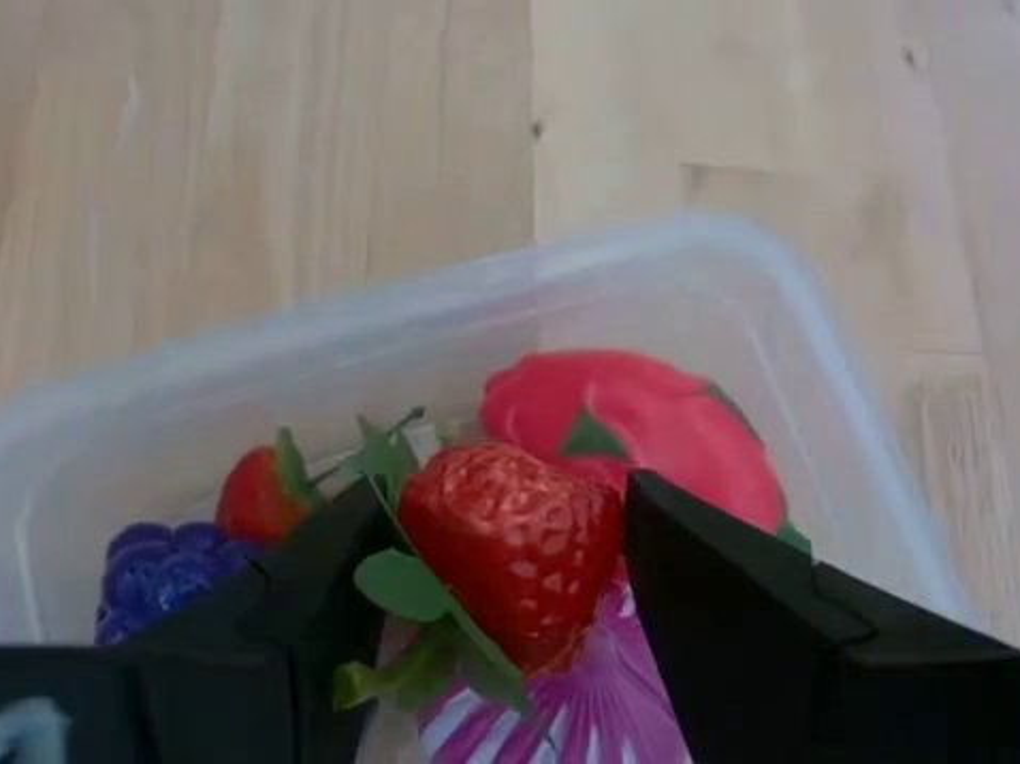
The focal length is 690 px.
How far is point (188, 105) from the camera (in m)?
0.189
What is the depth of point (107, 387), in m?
0.167
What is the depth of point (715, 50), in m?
0.220
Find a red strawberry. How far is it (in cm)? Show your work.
Location: (513, 526)
Opposite edges: (447, 448), (594, 611)
Size in the image = sqrt((594 - 447)^2 + (611 - 448)^2) = 219 px
Real size: about 2.9 cm
Depth = focal length * real size / size in the image = 690 * 2.9 / 219 = 9.1 cm
